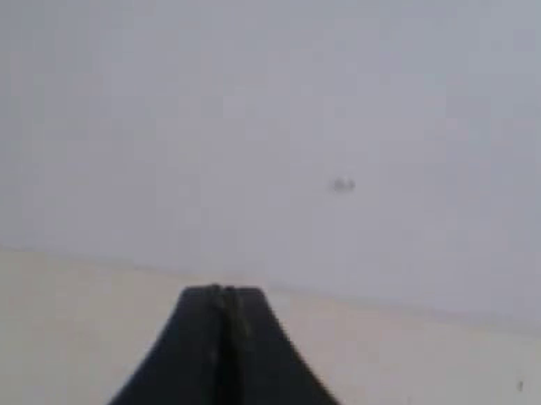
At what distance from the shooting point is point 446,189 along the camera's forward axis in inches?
27.76

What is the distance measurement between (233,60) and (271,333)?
563 millimetres

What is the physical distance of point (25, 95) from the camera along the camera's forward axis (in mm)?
637

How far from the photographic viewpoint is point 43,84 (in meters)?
0.634

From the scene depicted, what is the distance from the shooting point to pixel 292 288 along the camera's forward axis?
73.5cm

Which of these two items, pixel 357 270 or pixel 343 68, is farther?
pixel 357 270

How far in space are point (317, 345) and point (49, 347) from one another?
0.238m

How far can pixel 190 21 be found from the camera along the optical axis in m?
0.622

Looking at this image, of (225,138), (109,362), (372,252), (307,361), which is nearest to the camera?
(109,362)

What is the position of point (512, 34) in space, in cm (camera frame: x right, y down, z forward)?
(22.3, -15.7, 64.9)

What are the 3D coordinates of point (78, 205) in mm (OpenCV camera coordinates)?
(-193, 3, 683)

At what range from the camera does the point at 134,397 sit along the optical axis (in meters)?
0.082

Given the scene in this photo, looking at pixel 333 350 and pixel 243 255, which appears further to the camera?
pixel 243 255

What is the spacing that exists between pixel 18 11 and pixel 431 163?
1.382ft

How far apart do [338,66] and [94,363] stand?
1.128 feet

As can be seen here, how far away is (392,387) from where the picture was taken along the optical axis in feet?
1.984

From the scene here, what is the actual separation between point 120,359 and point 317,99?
0.982 ft

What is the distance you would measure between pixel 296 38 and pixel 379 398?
324 mm

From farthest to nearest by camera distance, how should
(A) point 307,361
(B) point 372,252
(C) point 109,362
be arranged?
(B) point 372,252 → (A) point 307,361 → (C) point 109,362

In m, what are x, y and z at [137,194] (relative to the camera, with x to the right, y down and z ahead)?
(-0.134, -0.008, 0.683)

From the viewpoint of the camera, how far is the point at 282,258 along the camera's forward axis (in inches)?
28.43

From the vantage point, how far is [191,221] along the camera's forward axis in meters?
0.700

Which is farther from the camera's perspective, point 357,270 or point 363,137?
point 357,270
